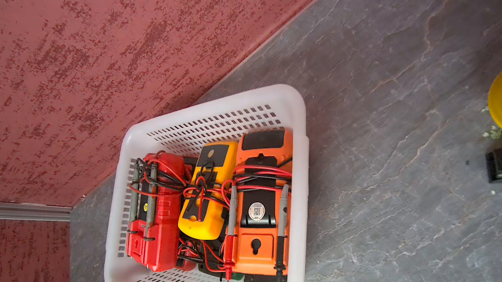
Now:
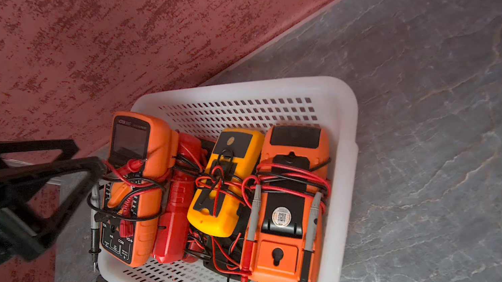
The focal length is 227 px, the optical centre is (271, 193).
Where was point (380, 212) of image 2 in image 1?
[349, 197]
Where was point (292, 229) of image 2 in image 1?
[267, 220]
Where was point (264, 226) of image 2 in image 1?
[243, 222]
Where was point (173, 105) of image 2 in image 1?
[158, 130]
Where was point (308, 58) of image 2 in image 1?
[274, 72]
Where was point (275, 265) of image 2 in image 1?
[255, 254]
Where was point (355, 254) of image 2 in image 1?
[332, 238]
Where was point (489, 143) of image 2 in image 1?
[433, 120]
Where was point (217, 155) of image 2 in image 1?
[200, 168]
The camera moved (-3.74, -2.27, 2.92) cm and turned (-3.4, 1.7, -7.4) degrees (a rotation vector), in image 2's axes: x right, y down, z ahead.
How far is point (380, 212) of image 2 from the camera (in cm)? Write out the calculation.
Match in image 1: (349, 197)
Lens distortion: small
Without the rotation = (349, 197) rotated by (3.4, -1.7, 7.4) degrees = (341, 193)
Disparity in x = 341 − 380 = -39 px
Pixels from centre = 341 − 271 = 70 px
Depth = (focal length × move right − pixels from centre × move ahead) ÷ disparity = (227 × (-3.74) − 70 × 2.92) ÷ (-39) = (-848.98 − 204.4) ÷ (-39) = -1053.38 ÷ (-39) = 27.0 cm
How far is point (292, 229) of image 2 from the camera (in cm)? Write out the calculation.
Match in image 1: (267, 220)
Lens distortion: small
Without the rotation = (267, 220) rotated by (3.4, -1.7, 7.4) degrees = (258, 205)
Disparity in x = 258 − 292 = -34 px
Pixels from centre = 258 − 271 = -13 px
Depth = (focal length × move right − pixels from centre × move ahead) ÷ disparity = (227 × (-3.74) − (-13) × 2.92) ÷ (-34) = (-848.98 − (-37.96)) ÷ (-34) = -811.02 ÷ (-34) = 23.9 cm
